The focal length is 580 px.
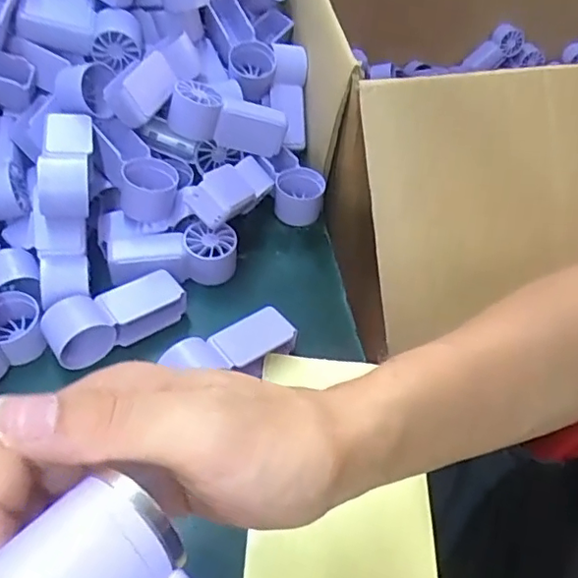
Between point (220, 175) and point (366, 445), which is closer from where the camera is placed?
point (366, 445)

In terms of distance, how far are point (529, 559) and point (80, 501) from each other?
14.92 inches

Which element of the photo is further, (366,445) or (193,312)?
(193,312)

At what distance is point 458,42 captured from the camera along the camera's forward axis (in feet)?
3.160

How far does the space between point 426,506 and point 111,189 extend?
0.313 metres

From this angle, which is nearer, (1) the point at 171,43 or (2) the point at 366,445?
(2) the point at 366,445

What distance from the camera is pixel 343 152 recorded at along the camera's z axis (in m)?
0.474

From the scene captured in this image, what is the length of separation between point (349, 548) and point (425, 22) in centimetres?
84.0

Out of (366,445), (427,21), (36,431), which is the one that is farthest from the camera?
(427,21)

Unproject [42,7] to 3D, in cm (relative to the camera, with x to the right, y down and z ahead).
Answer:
(-18.9, -21.6, 44.6)

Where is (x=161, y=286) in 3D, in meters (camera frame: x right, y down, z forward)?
(-0.088, -0.002, 0.403)

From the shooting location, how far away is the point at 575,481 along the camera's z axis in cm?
41.6

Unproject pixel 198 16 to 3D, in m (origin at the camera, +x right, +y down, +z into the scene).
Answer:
(-0.077, -0.231, 0.492)

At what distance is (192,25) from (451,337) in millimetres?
369

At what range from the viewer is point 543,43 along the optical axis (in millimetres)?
952

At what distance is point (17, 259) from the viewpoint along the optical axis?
39.8 centimetres

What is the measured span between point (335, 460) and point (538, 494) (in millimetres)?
300

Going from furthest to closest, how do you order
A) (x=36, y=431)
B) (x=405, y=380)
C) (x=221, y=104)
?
1. (x=221, y=104)
2. (x=405, y=380)
3. (x=36, y=431)

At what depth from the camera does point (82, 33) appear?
1.477 ft

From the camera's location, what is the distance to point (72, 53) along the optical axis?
46.3cm

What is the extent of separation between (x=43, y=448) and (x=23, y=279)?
25.2 centimetres

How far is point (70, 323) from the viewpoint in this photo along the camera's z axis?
0.369 meters

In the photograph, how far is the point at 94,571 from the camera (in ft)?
0.495
